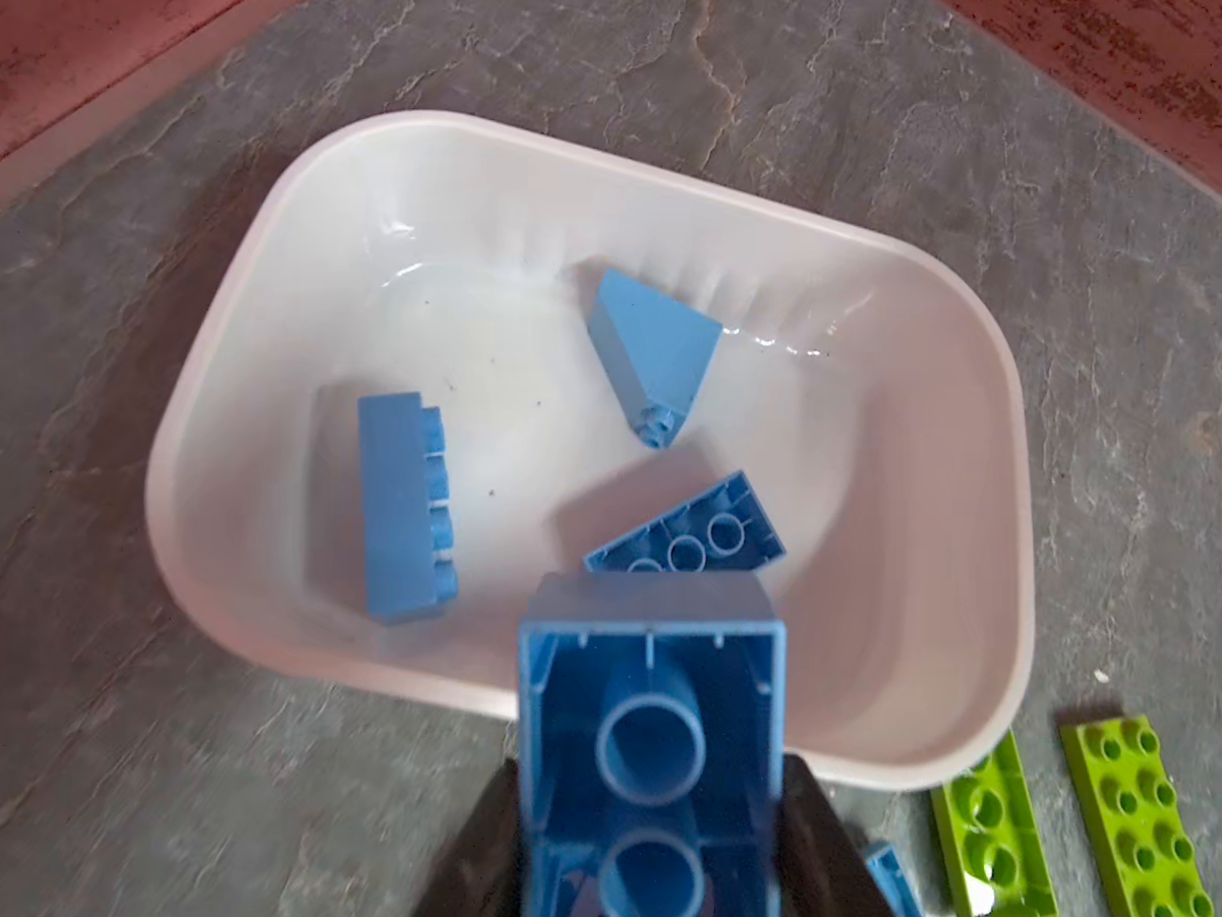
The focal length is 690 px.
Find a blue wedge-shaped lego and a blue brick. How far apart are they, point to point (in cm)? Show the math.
Blue wedge-shaped lego: pixel (654, 339), depth ≈ 24.5 cm
Blue brick: pixel (648, 699), depth ≈ 8.0 cm
Difference in the image plane ≈ 5.4 cm
Depth difference = 24.5 - 8.0 = 16.5 cm
Distance = sqrt(difference in the image plane^2 + depth difference^2) = sqrt(5.4^2 + 16.5^2) = 17.4 cm
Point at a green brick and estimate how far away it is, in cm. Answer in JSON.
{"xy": [1157, 899], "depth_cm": 23.1}
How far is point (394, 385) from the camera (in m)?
0.252
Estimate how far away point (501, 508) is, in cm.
24.4
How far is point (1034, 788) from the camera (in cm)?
24.9
